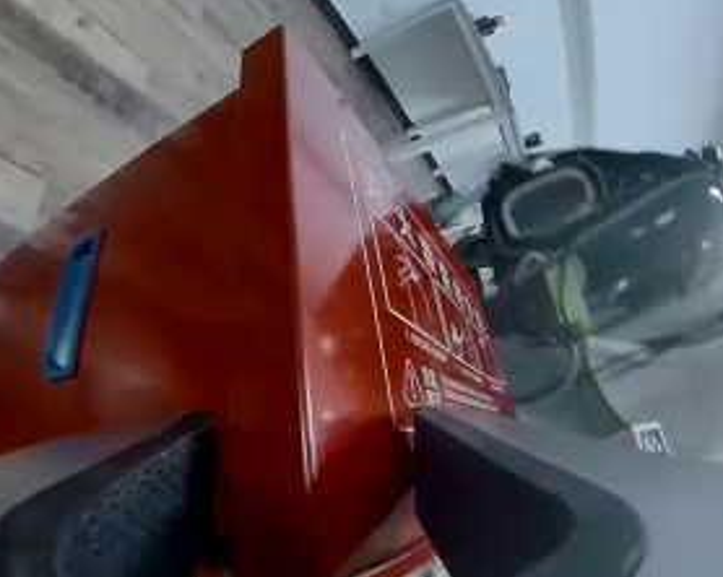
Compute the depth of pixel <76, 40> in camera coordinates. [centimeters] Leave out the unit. 54
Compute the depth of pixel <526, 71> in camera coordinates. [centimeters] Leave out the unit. 247
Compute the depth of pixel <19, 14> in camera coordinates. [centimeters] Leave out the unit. 43
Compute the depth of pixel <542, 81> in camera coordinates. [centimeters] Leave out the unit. 257
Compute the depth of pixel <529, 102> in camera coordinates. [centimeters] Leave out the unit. 278
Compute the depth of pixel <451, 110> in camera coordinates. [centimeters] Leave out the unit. 281
